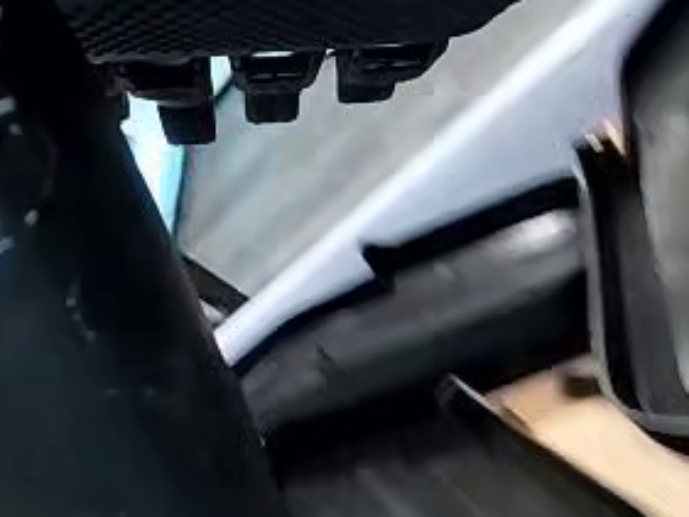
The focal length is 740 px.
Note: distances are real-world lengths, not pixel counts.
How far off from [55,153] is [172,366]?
2.2cm

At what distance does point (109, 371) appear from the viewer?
6.1 cm

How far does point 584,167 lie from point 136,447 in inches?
13.49

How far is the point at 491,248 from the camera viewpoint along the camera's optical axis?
1.394ft

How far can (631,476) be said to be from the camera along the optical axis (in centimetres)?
35.2

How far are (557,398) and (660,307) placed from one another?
97 millimetres

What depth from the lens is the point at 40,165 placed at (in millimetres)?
55

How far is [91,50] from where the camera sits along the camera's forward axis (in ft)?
0.23

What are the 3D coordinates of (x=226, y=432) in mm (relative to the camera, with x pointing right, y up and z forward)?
(-12, -18, 73)

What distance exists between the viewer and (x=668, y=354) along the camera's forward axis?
0.30 metres

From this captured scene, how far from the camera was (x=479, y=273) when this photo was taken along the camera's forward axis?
1.375ft

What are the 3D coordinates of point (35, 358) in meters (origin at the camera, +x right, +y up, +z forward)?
(-0.025, -0.008, 0.057)

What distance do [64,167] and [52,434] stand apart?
23 mm

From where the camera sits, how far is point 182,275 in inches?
2.87

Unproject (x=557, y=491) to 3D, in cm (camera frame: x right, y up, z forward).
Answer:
(9.6, -10.8, 36.0)

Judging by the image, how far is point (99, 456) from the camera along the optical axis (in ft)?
0.20
